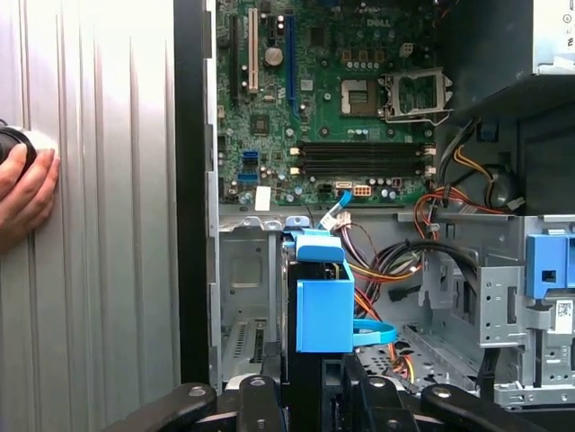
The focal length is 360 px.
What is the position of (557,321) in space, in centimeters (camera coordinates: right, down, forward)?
(20.3, 7.6, 26.4)

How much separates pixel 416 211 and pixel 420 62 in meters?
0.166

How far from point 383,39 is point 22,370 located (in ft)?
1.814

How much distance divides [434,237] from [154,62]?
0.368 meters

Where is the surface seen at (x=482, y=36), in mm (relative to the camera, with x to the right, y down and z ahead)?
(177, -168, 320)

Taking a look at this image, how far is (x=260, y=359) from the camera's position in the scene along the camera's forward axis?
11.83 inches

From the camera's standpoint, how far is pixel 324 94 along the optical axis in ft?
1.290

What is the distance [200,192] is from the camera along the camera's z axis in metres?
0.235

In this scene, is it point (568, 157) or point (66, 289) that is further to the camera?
point (66, 289)

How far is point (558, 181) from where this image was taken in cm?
35.4

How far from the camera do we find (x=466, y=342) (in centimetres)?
34.0

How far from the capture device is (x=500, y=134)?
416 millimetres

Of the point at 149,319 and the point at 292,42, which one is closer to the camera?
the point at 292,42

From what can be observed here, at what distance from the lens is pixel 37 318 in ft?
1.319

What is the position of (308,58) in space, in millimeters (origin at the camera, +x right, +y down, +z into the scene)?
(23, -180, 392)

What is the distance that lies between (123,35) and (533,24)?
39.8cm

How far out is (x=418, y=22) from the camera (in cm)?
39.1

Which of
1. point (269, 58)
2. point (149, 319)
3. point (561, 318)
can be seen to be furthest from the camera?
point (149, 319)

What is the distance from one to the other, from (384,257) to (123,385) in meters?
0.334

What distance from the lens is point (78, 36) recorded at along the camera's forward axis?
1.296 feet

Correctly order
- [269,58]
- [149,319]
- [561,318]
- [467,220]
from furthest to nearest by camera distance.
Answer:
[149,319]
[269,58]
[467,220]
[561,318]

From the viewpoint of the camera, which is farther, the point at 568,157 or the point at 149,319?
the point at 149,319

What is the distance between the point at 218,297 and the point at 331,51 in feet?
0.975
